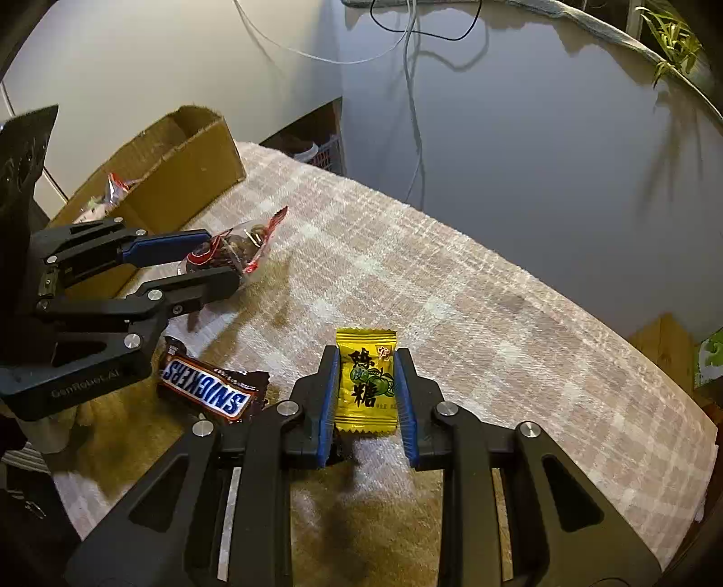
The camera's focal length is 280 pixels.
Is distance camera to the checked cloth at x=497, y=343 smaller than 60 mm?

No

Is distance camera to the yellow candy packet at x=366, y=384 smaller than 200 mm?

Yes

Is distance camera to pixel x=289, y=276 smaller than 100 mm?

No

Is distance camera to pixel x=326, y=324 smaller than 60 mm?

No

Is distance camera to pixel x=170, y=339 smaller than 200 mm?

Yes

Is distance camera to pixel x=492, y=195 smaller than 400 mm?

No

